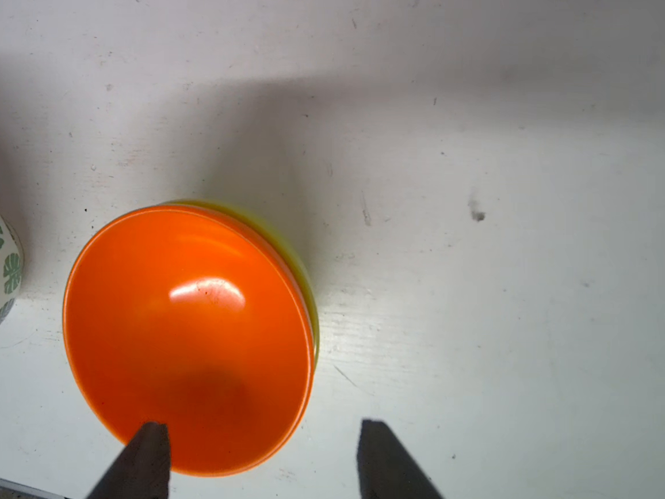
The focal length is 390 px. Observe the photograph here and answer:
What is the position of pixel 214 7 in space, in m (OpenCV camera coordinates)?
(-0.062, -0.120, 0.190)

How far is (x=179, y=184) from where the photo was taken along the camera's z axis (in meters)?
0.215

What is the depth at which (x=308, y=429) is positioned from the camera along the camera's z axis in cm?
24.9

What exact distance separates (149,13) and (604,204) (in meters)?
0.245

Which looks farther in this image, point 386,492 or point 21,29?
point 21,29

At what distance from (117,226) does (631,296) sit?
23.6 cm

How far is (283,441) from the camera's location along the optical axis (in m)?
0.160

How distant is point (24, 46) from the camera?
0.202 metres

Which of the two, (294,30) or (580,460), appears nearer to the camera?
(294,30)

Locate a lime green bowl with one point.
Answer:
[293, 258]

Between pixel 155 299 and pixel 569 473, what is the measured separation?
0.767 feet

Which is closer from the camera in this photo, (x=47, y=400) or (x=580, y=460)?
(x=580, y=460)

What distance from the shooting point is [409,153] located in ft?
0.664

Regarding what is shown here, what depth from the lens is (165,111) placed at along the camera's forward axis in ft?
0.674

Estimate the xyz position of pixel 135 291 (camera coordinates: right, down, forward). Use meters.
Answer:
(-0.100, 0.020, 0.183)

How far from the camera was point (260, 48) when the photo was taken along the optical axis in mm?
194

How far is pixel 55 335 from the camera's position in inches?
9.90

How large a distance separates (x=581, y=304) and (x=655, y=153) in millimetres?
69
